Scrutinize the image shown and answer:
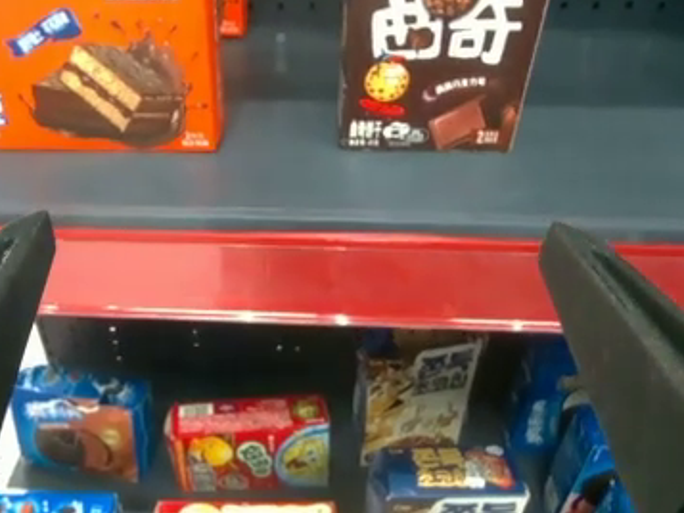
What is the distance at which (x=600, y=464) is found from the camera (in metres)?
0.573

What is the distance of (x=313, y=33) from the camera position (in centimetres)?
50.2

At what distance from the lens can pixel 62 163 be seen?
31.5cm

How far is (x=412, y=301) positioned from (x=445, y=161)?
0.088 meters

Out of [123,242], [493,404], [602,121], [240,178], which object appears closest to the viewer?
[123,242]

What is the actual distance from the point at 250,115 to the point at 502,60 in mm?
141

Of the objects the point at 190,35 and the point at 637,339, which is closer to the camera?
the point at 637,339

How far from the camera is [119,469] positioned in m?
0.612

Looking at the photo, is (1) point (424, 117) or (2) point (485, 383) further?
(2) point (485, 383)

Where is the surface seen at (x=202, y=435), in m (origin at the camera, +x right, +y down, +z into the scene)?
(-0.132, 0.171, 0.580)

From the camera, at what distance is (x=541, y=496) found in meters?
0.660

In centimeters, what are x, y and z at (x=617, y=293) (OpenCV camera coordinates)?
(4.4, 0.6, 10.8)

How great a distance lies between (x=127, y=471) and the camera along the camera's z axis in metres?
0.613

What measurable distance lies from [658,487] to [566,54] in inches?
17.54

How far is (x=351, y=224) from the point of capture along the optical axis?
0.943 ft

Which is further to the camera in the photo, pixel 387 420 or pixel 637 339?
pixel 387 420

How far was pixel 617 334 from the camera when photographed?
0.344ft

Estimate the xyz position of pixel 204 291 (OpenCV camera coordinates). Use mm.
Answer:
(-63, 16, 281)

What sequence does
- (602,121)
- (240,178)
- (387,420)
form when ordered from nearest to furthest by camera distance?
(240,178), (602,121), (387,420)

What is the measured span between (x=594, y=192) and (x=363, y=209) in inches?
4.56

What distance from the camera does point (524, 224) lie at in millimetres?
296

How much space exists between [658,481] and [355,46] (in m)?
0.256

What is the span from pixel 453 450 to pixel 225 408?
0.222 metres
